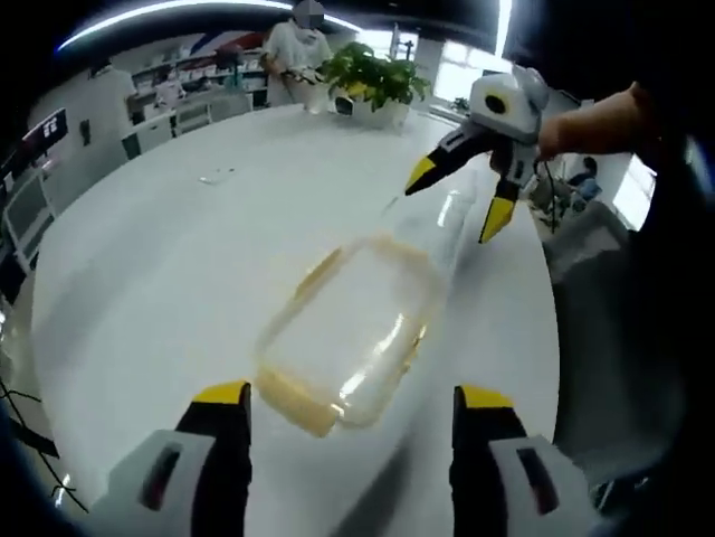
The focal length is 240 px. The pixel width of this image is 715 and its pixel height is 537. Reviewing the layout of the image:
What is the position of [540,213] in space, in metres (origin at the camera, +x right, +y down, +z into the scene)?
(2.668, -0.921, 2.523)

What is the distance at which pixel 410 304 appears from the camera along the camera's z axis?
0.219 metres

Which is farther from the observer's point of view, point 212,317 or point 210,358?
point 212,317

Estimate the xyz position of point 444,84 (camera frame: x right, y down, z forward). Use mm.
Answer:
(2040, -4378, 3739)

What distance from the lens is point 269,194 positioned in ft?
1.059

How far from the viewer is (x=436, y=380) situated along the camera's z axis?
0.563 feet

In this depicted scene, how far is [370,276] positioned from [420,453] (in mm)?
169

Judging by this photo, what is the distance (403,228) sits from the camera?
30.0 cm

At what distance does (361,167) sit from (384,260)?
25.8cm

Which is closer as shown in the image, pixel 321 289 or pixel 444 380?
pixel 444 380

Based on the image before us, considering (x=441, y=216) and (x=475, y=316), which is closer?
(x=475, y=316)

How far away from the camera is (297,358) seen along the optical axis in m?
0.172

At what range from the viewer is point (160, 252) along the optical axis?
0.223 meters

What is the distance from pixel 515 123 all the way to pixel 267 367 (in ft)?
1.038

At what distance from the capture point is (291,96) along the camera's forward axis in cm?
107.6

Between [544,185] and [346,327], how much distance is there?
367.2 cm

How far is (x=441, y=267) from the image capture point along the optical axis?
260 mm

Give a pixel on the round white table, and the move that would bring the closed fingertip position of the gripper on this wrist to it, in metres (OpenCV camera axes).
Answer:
(169,281), offset (-0.198, -0.046, 0.074)
